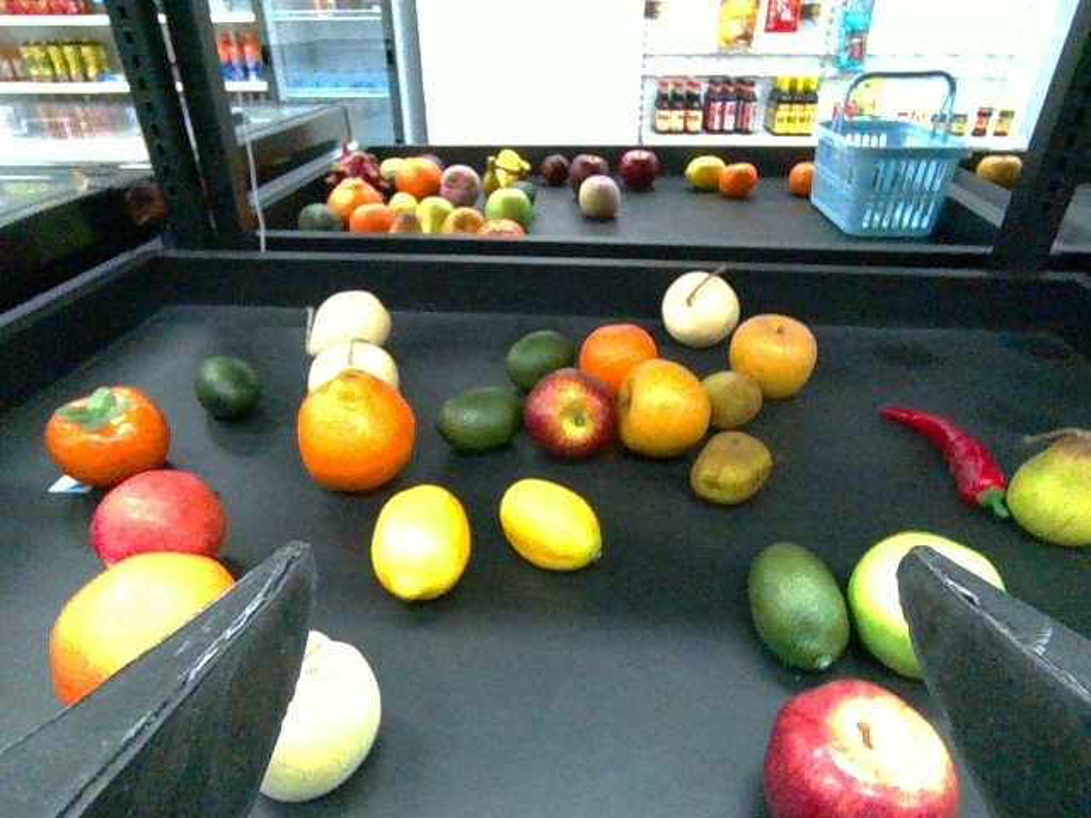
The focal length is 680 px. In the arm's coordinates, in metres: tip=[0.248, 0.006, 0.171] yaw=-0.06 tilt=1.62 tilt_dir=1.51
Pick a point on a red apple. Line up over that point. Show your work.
Red apple: at (863, 759)
Spot straight below the gripper: below the picture
Error right in the picture ≈ 0.125 m
Error up in the picture ≈ 0.116 m
Picture right, in the arm's axes = (cos(yaw), sin(yaw)) = (cos(-0.06), sin(-0.06)) = (0.998, -0.060)
Picture up, in the arm's axes = (-sin(yaw), cos(yaw)) = (0.060, 0.998)
Move = error right × picture right + error up × picture up = 0.125 × (0.998, -0.060) + 0.116 × (0.060, 0.998) = (0.132, 0.108) m
Goal = tip + move = (0.248, 0.006) + (0.132, 0.108) = (0.380, 0.114) m
Length of the move = √(0.132² + 0.108²) = 0.171 m
Lined up to begin with (within 0.02 m)? 0.171 ≥ 0.02, so no
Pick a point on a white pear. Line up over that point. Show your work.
White pear: at (323, 718)
Spot straight below the gripper: below the picture
Error right in the picture ≈ -0.126 m
Error up in the picture ≈ 0.151 m
Picture right, in the arm's axes = (cos(yaw), sin(yaw)) = (cos(-0.06), sin(-0.06)) = (0.998, -0.060)
Picture up, in the arm's axes = (-sin(yaw), cos(yaw)) = (0.060, 0.998)
Move = error right × picture right + error up × picture up = -0.126 × (0.998, -0.060) + 0.151 × (0.060, 0.998) = (-0.117, 0.158) m
Goal = tip + move = (0.248, 0.006) + (-0.117, 0.158) = (0.131, 0.164) m
Length of the move = √((-0.117)² + 0.158²) = 0.197 m
Lined up to begin with (within 0.02 m)? 0.197 ≥ 0.02, so no
